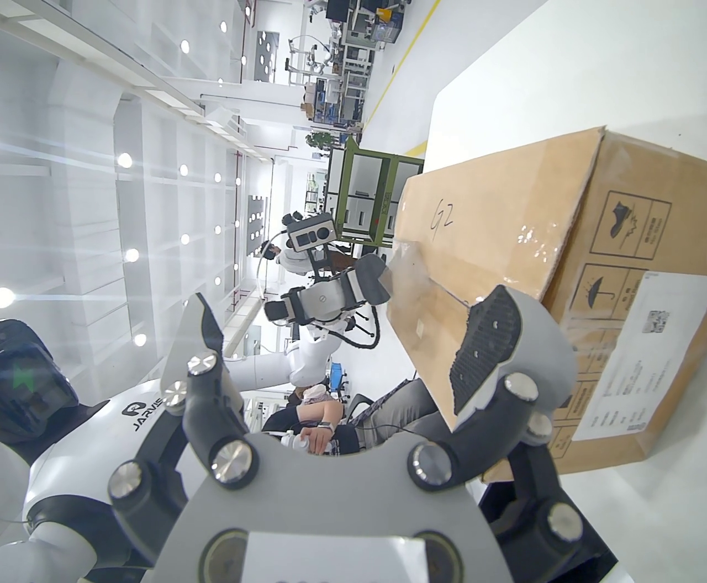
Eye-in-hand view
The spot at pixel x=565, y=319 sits 15 cm from the camera.
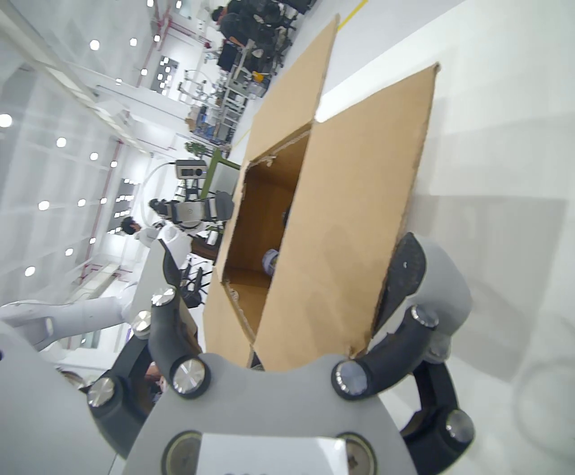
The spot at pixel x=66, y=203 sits 468 cm from the camera.
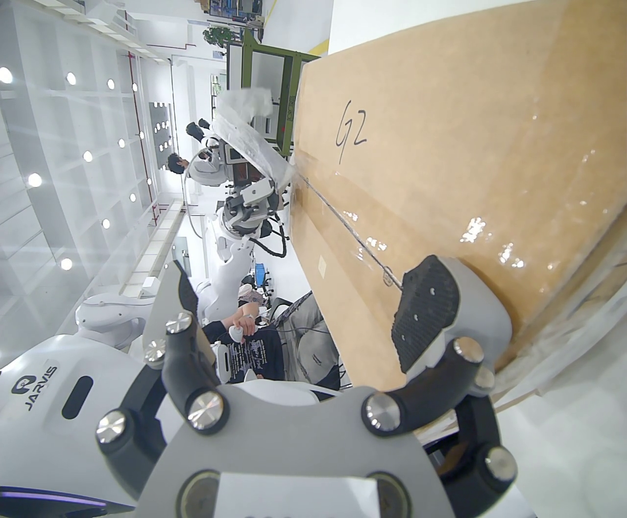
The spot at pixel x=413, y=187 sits 11 cm from the camera.
